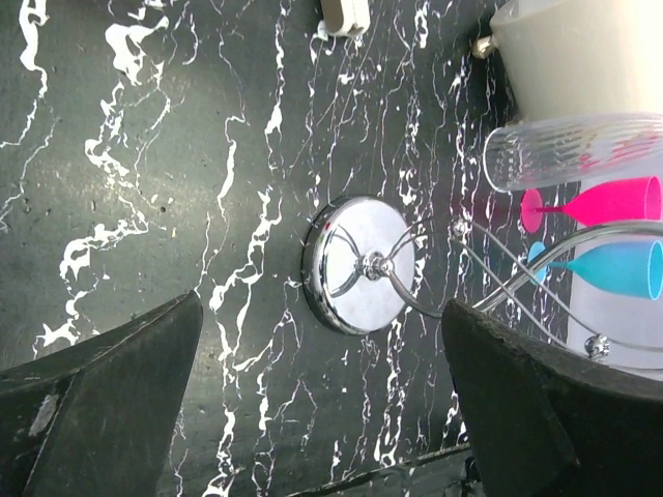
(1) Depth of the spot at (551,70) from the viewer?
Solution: 47.6 centimetres.
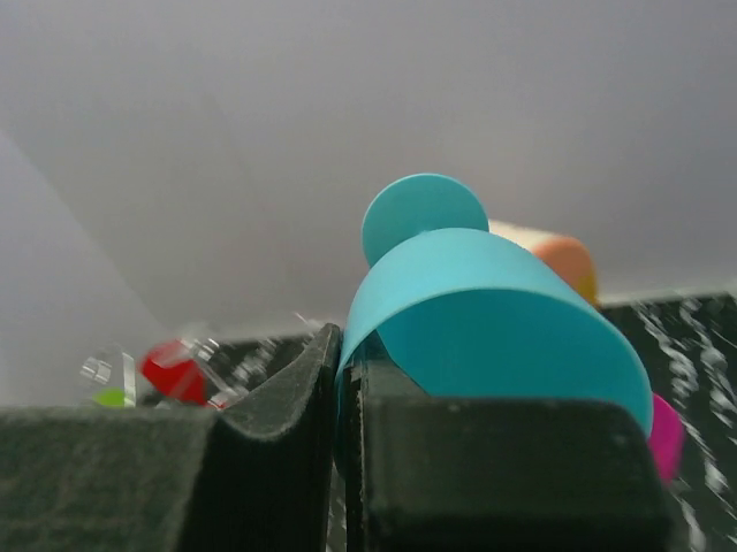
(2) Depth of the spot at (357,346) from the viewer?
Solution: 11.5 centimetres.
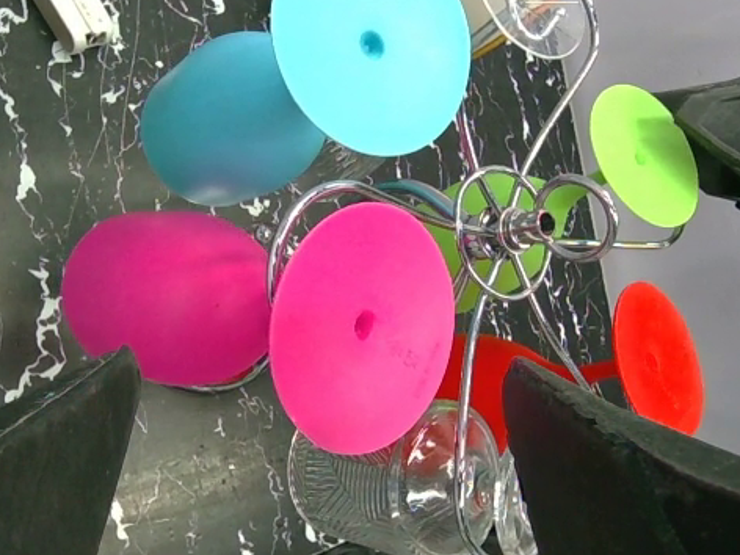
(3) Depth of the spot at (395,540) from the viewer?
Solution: 24.5 centimetres.
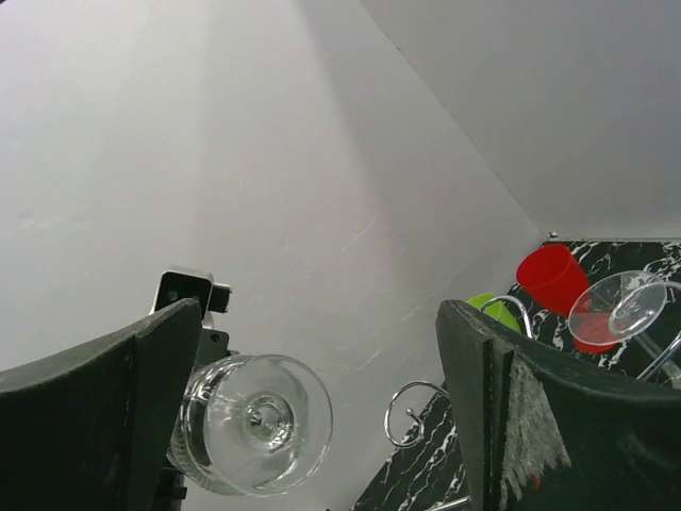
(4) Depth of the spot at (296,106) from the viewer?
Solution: 72.9 centimetres.
